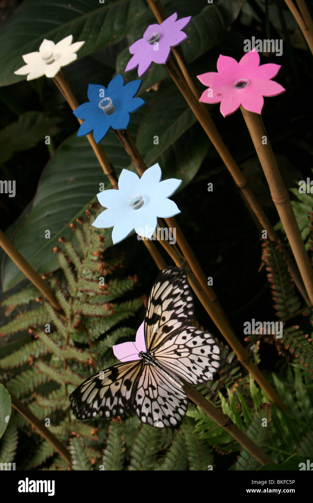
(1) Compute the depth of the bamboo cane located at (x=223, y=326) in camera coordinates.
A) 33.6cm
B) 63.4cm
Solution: B
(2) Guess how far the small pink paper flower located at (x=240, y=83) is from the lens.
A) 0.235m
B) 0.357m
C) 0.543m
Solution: C
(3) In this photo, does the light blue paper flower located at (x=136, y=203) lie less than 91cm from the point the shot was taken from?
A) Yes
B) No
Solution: A
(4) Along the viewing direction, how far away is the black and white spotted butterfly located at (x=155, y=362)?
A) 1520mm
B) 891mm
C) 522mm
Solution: C
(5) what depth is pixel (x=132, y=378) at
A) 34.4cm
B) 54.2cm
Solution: B
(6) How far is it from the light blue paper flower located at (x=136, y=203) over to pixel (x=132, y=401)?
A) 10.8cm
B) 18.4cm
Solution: B
